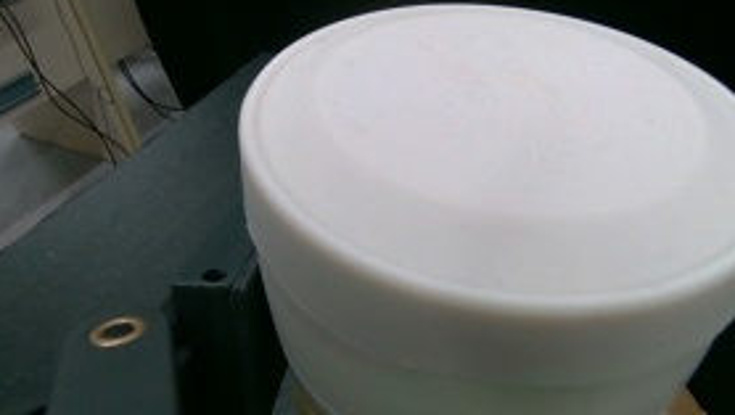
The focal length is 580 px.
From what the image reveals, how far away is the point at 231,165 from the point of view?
60.4cm

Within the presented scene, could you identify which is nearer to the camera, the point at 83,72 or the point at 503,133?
the point at 503,133

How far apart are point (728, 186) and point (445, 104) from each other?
0.034m

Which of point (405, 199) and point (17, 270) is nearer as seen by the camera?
point (405, 199)

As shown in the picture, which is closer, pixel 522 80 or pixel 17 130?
pixel 522 80

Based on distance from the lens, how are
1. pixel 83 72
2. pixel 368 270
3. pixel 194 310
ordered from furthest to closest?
1. pixel 83 72
2. pixel 194 310
3. pixel 368 270

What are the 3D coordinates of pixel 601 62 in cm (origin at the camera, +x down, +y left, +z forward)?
(-2.1, -3.3, 7.8)

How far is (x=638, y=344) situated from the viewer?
0.178 feet

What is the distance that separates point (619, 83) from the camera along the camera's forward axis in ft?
0.243

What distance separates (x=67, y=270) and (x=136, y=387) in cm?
50.4

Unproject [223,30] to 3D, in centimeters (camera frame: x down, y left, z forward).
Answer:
(-42.7, 34.4, 138.8)

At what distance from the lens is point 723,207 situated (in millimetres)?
59

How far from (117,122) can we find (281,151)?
174.2 centimetres

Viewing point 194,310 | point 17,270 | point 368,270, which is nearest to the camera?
point 368,270

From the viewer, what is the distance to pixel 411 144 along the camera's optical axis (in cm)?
6.5

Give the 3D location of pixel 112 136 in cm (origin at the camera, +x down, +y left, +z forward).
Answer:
(-20.5, 72.1, 167.4)

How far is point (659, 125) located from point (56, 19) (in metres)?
1.600

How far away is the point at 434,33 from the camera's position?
8.3cm

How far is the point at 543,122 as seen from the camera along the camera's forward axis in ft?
0.223

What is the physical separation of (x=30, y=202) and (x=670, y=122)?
77.89 inches

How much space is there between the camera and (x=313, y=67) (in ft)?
0.250

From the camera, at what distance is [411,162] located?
0.063 meters
